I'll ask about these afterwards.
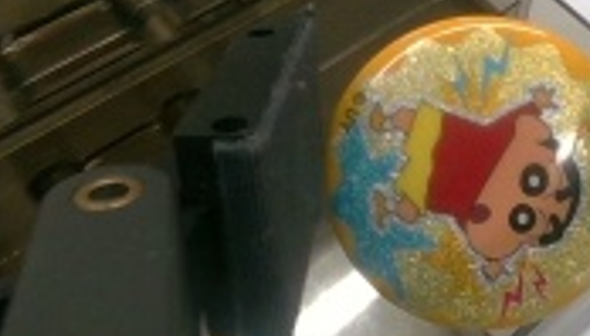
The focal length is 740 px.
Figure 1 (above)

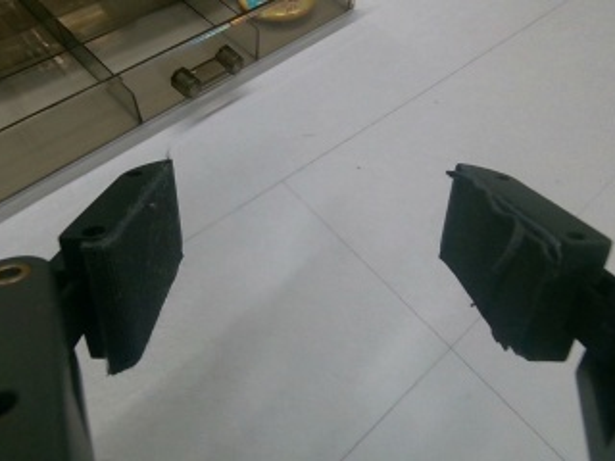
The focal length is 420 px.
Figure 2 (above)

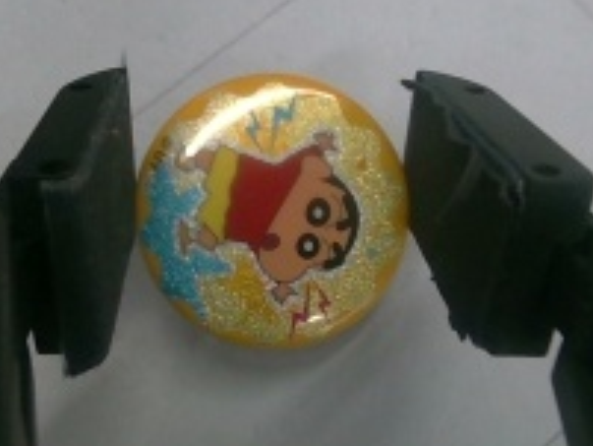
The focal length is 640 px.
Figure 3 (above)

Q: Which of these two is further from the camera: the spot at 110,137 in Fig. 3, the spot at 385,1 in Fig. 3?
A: The spot at 385,1 in Fig. 3
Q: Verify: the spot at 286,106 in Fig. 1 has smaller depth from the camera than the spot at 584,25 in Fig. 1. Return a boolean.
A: True
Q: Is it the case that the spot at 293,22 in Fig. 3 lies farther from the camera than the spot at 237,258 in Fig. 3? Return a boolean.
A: True
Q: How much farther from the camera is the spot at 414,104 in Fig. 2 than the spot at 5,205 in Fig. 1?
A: 7.7 centimeters
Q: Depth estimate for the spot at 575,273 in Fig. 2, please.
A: 7.5 centimeters
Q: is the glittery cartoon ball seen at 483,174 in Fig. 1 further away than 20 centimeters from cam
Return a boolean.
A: False
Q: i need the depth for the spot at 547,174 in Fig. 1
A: 9.9 centimeters
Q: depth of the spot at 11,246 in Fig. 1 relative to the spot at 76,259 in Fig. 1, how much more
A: 6.8 centimeters
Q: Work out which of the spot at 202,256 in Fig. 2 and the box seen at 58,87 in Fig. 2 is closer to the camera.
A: The spot at 202,256 in Fig. 2
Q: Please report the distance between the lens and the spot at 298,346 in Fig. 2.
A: 14.3 centimeters
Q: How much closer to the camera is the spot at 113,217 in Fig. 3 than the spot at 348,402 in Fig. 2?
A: 4.3 centimeters
